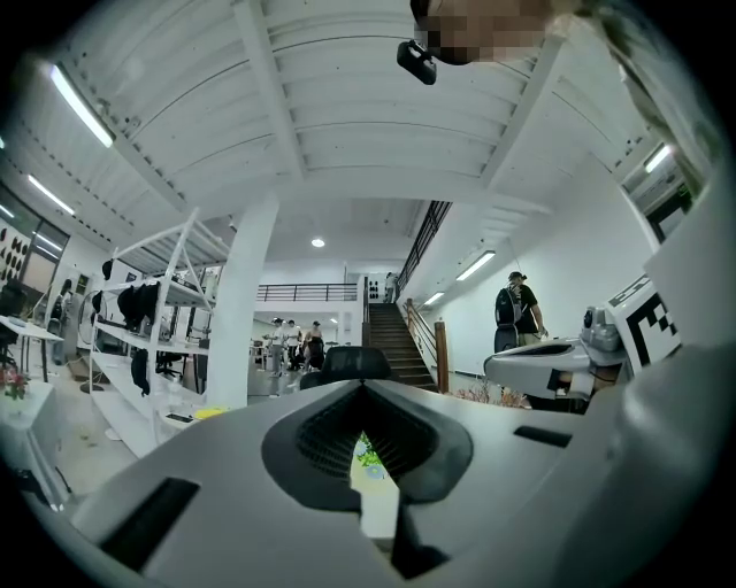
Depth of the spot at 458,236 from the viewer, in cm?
254.7cm

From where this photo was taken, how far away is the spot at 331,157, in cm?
146.9cm

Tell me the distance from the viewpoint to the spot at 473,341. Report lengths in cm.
371.6cm

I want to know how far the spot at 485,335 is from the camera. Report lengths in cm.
328.9cm

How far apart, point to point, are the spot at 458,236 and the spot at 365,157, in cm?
188.9cm

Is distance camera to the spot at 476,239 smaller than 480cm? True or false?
true

